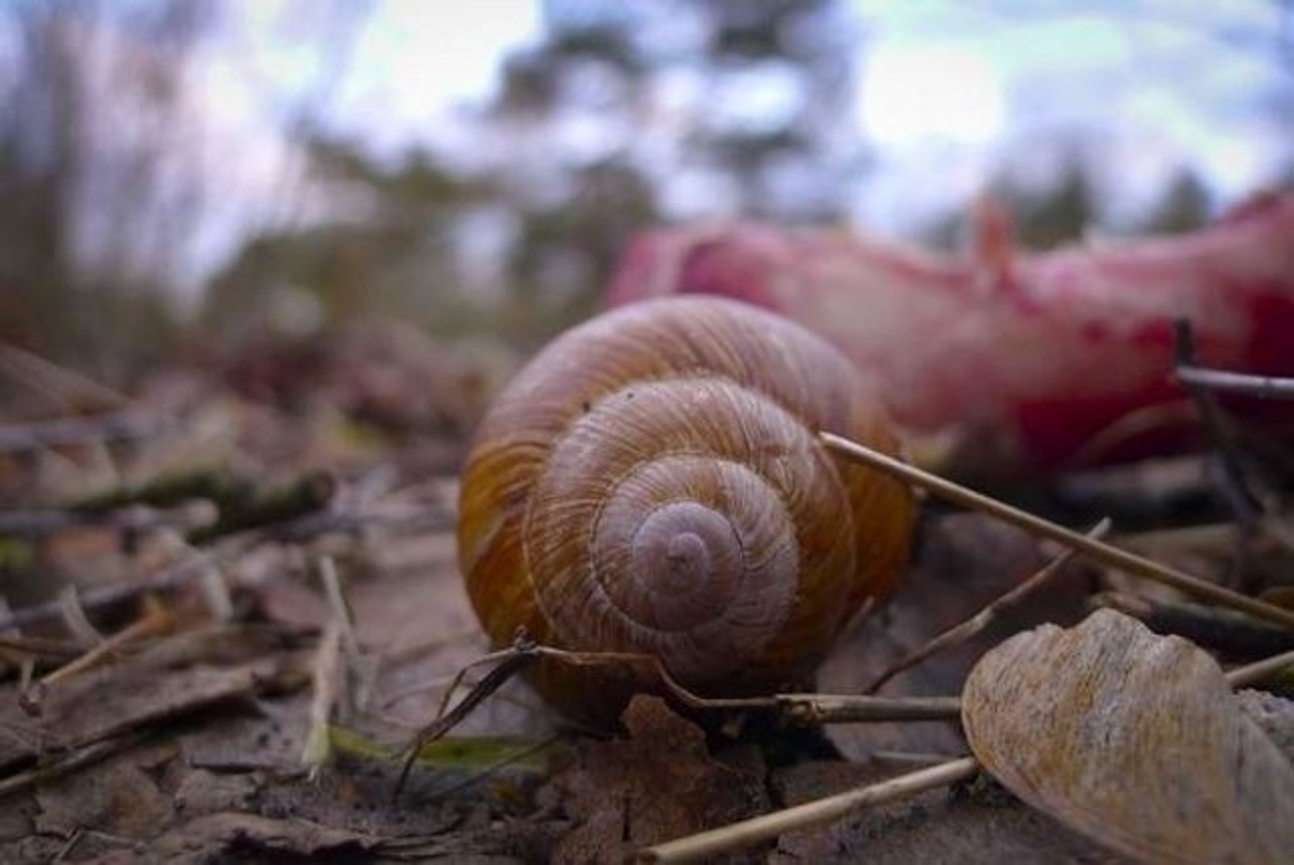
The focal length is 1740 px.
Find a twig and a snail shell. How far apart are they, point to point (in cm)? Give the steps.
Twig: pixel (1222, 449), depth ≈ 16.1 cm
Snail shell: pixel (680, 500), depth ≈ 13.1 cm
Difference across the image ≈ 5.1 cm
Depth difference = 16.1 − 13.1 = 3.0 cm
Straight-line distance = √(difference across the image² + depth difference²) = √(5.1² + 3.0²) = 5.9 cm
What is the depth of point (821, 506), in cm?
13.6
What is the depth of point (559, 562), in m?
0.133
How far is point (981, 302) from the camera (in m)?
0.209
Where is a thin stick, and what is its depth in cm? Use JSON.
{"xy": [983, 615], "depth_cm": 14.0}
